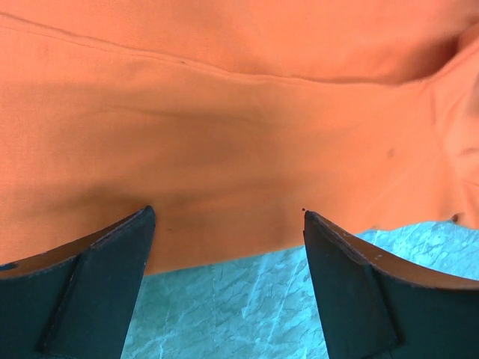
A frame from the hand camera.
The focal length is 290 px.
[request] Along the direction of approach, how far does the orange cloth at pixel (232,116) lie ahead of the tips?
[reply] ~5.2 cm
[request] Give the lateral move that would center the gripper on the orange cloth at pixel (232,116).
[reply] right by 0.2 cm
